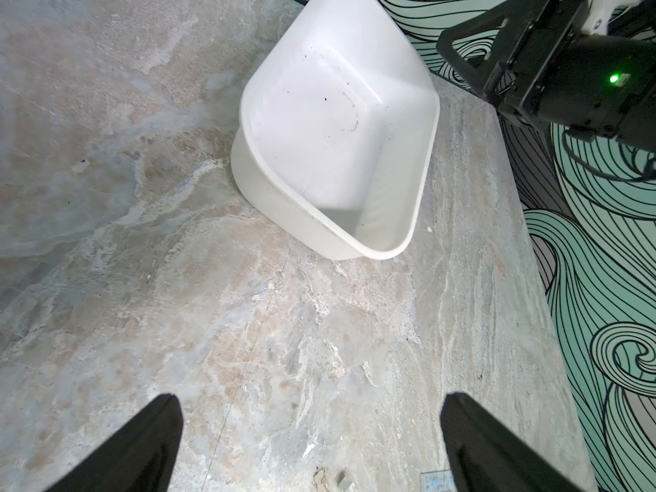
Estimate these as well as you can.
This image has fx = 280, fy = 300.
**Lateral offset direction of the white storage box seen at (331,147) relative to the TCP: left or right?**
Right.

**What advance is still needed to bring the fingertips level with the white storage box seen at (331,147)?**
0.249 m.

